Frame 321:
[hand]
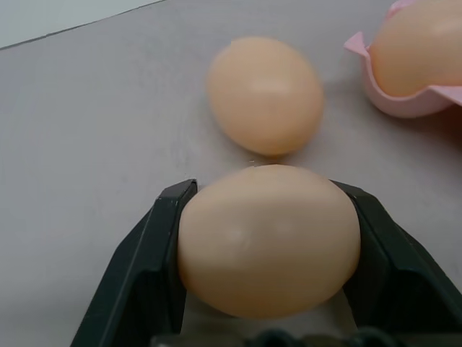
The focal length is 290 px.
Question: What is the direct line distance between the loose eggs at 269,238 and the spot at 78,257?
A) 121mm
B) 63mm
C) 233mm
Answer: B

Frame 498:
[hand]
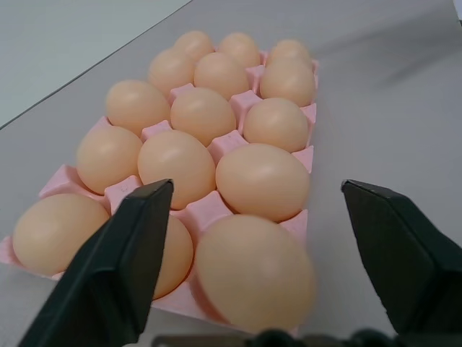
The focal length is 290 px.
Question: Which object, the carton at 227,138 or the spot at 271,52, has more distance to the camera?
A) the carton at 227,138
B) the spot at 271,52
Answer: B

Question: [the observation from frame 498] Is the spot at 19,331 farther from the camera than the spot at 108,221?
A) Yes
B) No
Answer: A

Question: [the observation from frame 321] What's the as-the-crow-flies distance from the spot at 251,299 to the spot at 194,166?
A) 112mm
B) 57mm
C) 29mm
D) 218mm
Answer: B

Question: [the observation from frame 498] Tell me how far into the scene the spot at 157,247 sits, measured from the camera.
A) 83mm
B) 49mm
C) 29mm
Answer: A

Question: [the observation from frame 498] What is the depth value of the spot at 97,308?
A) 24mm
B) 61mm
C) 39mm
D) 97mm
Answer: B

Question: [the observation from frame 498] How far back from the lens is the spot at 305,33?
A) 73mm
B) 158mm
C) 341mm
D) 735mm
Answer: C

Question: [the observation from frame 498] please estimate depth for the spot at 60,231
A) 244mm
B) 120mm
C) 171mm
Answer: B

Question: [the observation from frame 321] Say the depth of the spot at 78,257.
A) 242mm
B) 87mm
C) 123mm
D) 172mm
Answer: B

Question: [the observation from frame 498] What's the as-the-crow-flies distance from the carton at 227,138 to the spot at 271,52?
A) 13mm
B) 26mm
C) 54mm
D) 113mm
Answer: D

